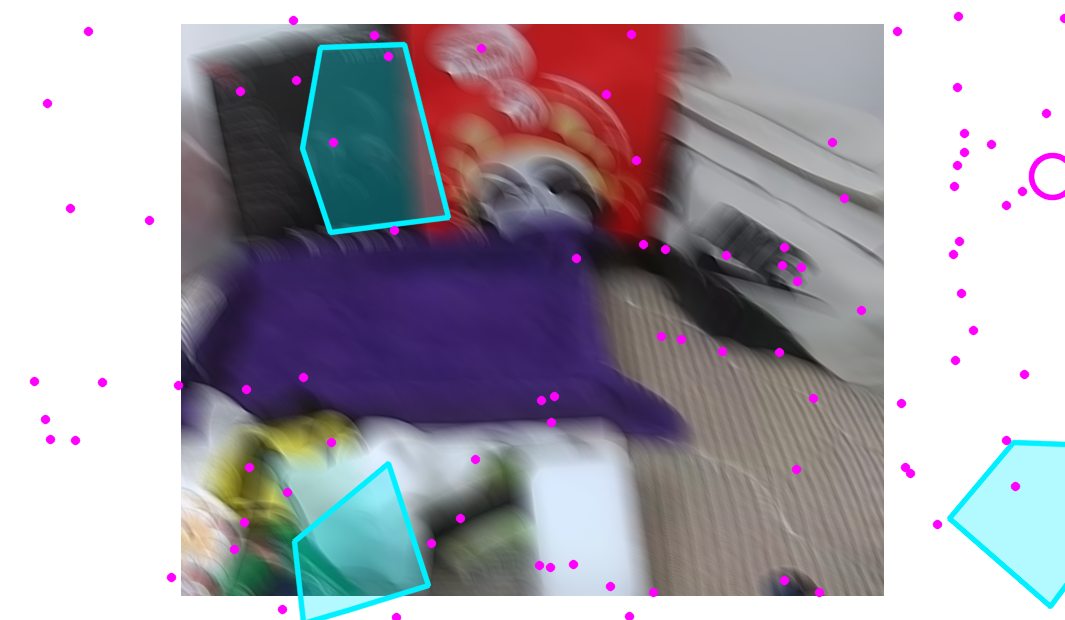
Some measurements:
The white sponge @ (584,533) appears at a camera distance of 9.5 inches.
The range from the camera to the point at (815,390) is 15.4 inches.
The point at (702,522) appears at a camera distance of 11.5 inches.
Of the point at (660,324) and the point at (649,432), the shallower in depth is the point at (649,432).
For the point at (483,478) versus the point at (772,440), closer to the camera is the point at (483,478).
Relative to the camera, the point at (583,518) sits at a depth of 9.7 inches.
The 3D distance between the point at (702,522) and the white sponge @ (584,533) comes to 3.7 inches.
